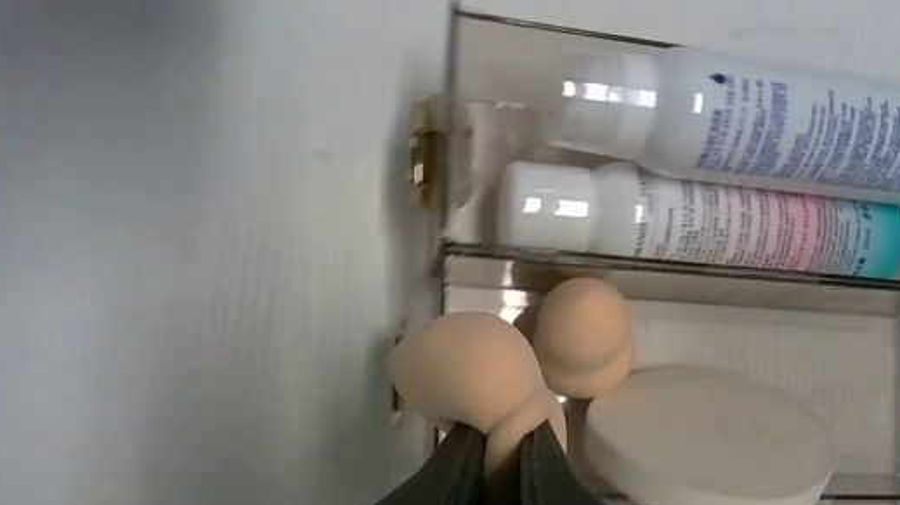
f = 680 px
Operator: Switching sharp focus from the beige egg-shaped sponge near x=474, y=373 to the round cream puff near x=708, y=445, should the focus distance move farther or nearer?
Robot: farther
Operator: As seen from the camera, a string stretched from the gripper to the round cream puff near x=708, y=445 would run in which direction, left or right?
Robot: right
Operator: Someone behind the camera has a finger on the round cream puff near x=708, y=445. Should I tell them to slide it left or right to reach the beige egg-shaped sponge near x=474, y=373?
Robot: left
